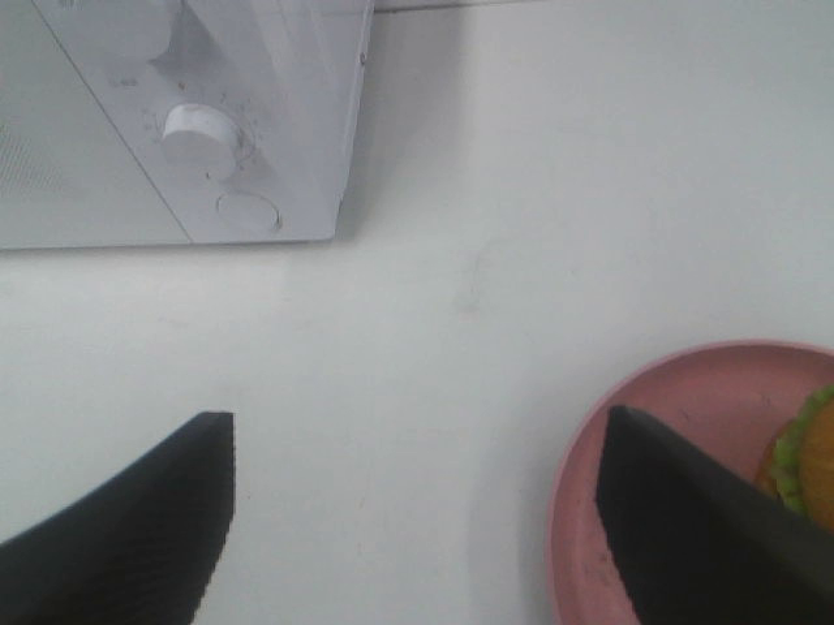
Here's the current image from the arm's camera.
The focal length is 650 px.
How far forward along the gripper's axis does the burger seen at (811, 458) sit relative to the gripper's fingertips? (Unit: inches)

4.1 in

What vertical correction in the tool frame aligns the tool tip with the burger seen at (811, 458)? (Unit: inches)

Down by 3.0 in

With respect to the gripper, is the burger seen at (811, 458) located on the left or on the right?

Right

